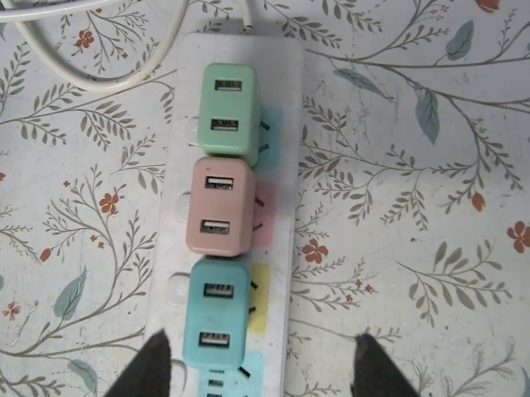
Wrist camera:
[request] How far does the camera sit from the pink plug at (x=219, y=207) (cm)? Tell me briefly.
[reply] Estimated at 15.1 cm.
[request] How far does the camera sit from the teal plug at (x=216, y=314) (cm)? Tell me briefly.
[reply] Estimated at 14.5 cm.
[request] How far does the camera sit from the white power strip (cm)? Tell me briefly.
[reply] Estimated at 20.0 cm.
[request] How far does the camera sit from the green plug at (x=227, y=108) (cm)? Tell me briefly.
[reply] Estimated at 15.9 cm.
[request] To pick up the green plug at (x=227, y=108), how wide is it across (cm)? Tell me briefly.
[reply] Roughly 2.8 cm.
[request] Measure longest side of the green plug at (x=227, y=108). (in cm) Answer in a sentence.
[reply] It's 4.1 cm long.
